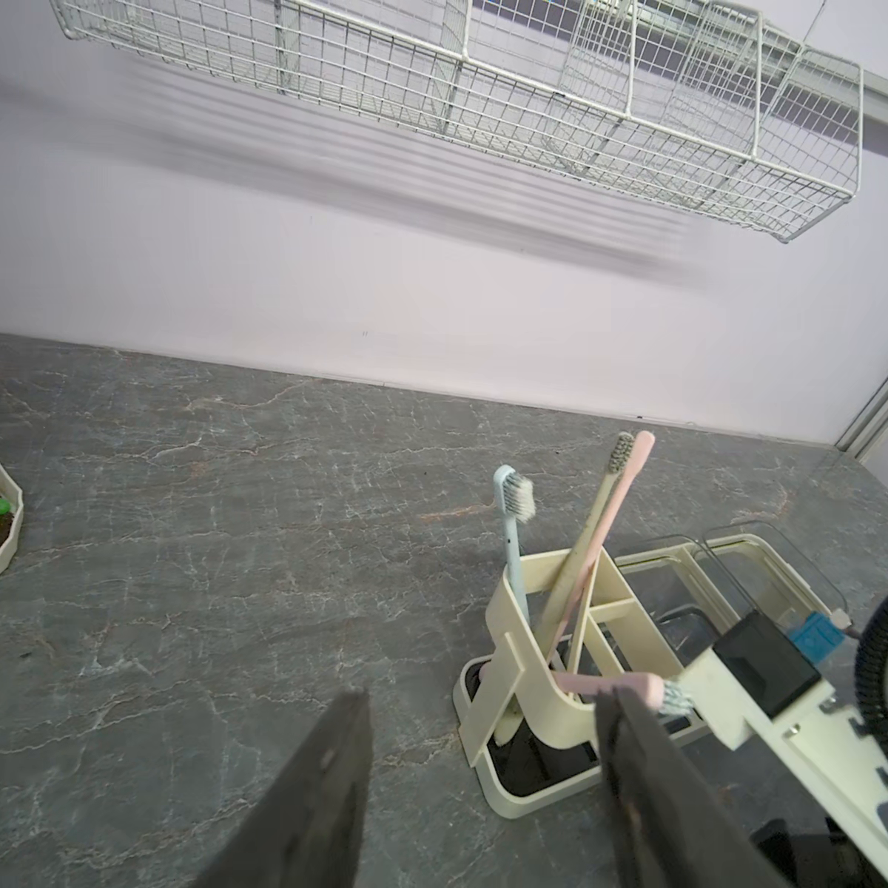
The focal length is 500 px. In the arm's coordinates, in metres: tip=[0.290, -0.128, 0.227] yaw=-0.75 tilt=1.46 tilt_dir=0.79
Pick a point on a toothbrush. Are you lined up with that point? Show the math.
Toothbrush: at (555, 608)
Spot straight below the gripper: below the picture
Error right in the picture ≈ 0.073 m
Error up in the picture ≈ 0.123 m
Picture right, in the arm's axes = (cos(yaw), sin(yaw)) = (cos(-0.75), sin(-0.75)) = (0.732, -0.682)
Picture up, in the arm's axes = (-sin(yaw), cos(yaw)) = (0.682, 0.732)
Move = error right · picture right + error up · picture up = 0.073 · (0.732, -0.682) + 0.123 · (0.682, 0.732) = (0.137, 0.040) m
Goal = tip + move = (0.290, -0.128) + (0.137, 0.040) = (0.427, -0.088) m
Distance to move = √(0.137² + 0.040²) = 0.143 m
Lined up (within 0.02 m)? 0.143 ≥ 0.02, so no
